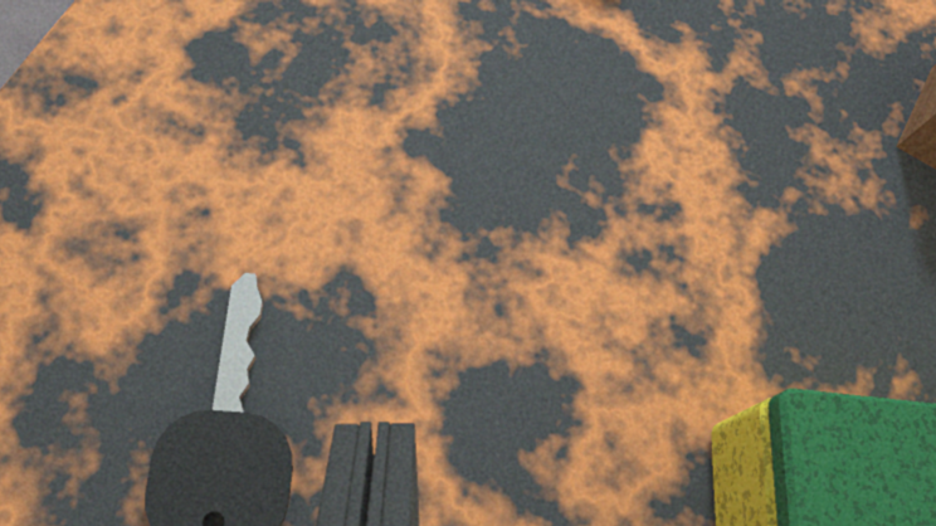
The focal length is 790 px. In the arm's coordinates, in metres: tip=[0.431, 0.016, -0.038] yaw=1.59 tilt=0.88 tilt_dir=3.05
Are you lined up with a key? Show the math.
Key: at (223, 456)
Going straight down, the gripper lands at: (368, 511)
Offset right in the image ≈ -0.027 m
Offset up in the image ≈ 0.010 m
Image right, in the arm's axes = (cos(yaw), sin(yaw)) = (cos(1.59), sin(1.59)) = (-0.019, 1.000)
Image up, in the arm's axes = (-sin(yaw), cos(yaw)) = (-1.000, -0.019)
Move = offset right * image right + offset up * image up = -0.027 * (-0.019, 1.000) + 0.010 * (-1.000, -0.019) = (-0.009, -0.027) m
Goal = tip + move = (0.431, 0.016) + (-0.009, -0.027) = (0.422, -0.011) m
Length of the move = sqrt((-0.009)^2 + (-0.027)^2) = 0.028 m
Lined up (within 0.02 m)? 0.028 >= 0.02, so no
